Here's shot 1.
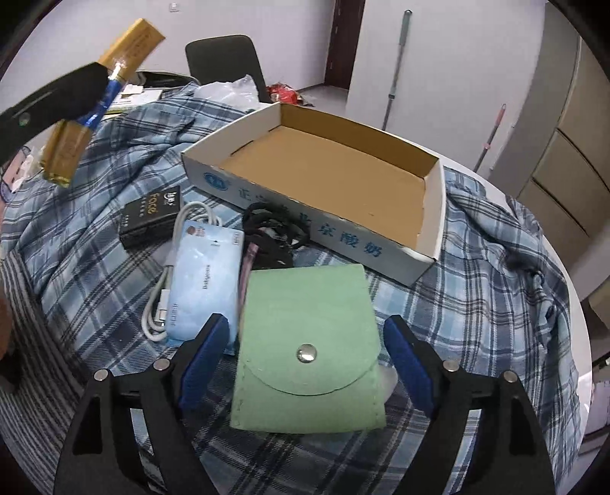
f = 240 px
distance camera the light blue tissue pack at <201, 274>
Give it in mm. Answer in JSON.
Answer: {"estimate_mm": 127}
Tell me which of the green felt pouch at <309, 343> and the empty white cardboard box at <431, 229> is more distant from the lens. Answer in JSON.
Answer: {"estimate": "empty white cardboard box"}
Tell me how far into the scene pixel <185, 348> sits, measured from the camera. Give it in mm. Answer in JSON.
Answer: {"estimate_mm": 77}
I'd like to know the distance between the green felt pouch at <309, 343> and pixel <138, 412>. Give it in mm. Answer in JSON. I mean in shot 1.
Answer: {"estimate_mm": 124}
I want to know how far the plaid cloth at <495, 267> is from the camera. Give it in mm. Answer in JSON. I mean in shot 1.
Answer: {"estimate_mm": 197}
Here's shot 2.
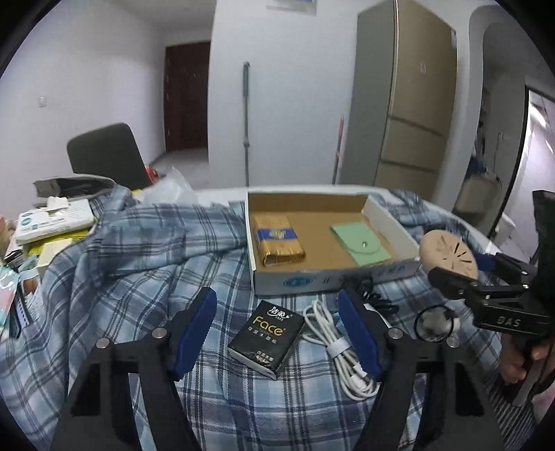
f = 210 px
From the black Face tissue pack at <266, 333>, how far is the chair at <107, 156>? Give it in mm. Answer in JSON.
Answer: {"estimate_mm": 903}
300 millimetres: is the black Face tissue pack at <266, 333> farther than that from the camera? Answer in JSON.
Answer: {"estimate": false}
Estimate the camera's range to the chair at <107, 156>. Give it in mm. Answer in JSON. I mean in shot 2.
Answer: {"estimate_mm": 615}
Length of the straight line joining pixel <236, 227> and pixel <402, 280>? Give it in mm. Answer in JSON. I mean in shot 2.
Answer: {"estimate_mm": 263}
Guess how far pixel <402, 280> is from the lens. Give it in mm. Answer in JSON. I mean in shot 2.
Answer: {"estimate_mm": 266}
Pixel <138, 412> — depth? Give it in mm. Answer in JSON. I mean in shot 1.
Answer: {"estimate_mm": 96}
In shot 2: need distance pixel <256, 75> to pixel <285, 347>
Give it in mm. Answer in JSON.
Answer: {"estimate_mm": 1409}
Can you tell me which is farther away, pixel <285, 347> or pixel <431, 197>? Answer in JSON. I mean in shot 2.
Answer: {"estimate": "pixel <431, 197>"}
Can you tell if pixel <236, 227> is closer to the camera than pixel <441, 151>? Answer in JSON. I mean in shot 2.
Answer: {"estimate": true}
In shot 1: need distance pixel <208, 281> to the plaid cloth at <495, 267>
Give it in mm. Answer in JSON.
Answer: {"estimate_mm": 279}
